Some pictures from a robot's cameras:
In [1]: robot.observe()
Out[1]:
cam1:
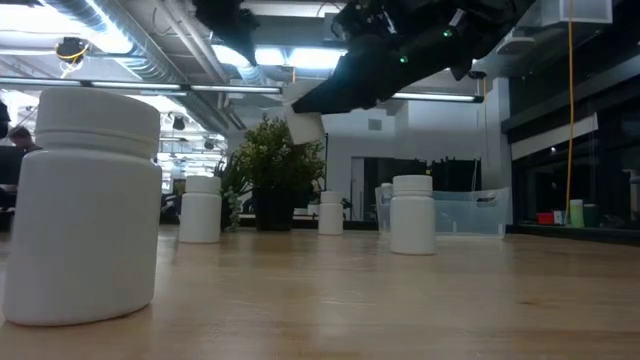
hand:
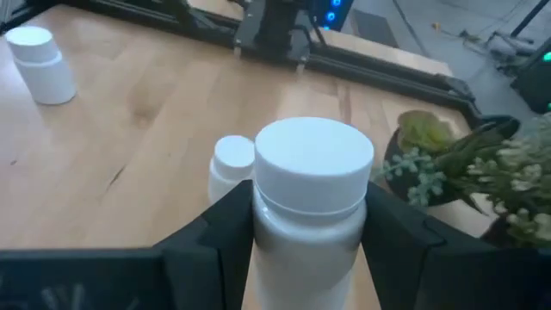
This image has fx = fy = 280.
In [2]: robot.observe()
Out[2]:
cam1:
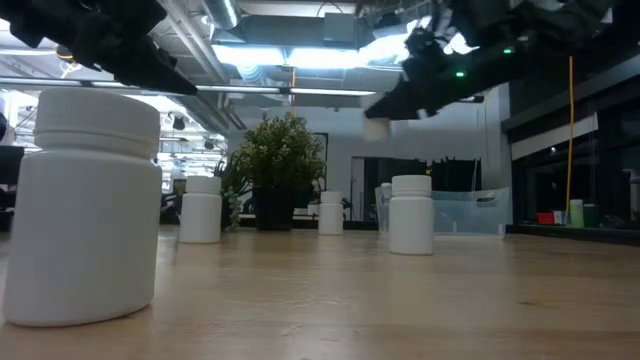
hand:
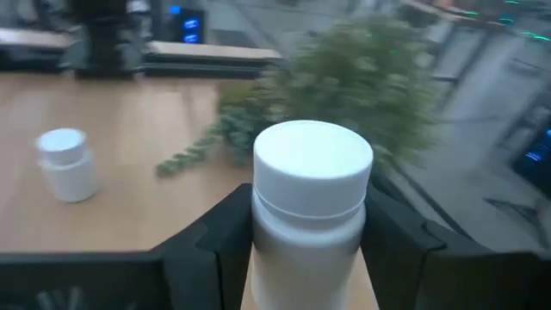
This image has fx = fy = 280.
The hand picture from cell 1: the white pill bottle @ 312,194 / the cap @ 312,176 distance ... 0.005 meters
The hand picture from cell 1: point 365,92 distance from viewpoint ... 0.475 meters
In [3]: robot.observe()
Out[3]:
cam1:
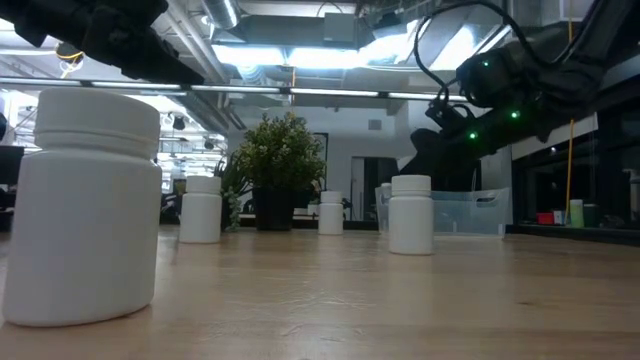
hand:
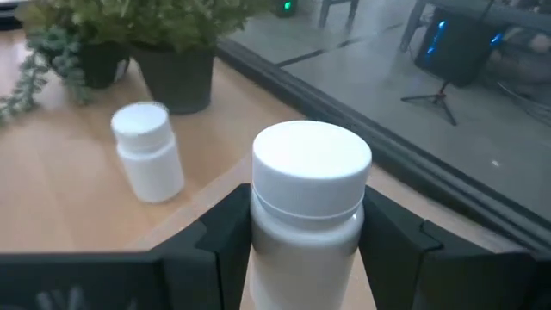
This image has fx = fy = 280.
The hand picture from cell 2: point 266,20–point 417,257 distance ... 4.472 meters
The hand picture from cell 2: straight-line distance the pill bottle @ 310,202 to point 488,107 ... 3.818 meters
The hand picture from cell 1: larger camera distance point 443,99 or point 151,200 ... point 443,99
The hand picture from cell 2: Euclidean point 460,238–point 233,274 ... 0.056 meters
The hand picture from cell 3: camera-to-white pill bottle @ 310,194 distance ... 0.075 meters
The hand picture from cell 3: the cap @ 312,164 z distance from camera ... 0.078 meters
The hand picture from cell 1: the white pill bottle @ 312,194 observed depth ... 0.077 meters
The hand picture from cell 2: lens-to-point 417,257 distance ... 0.063 meters
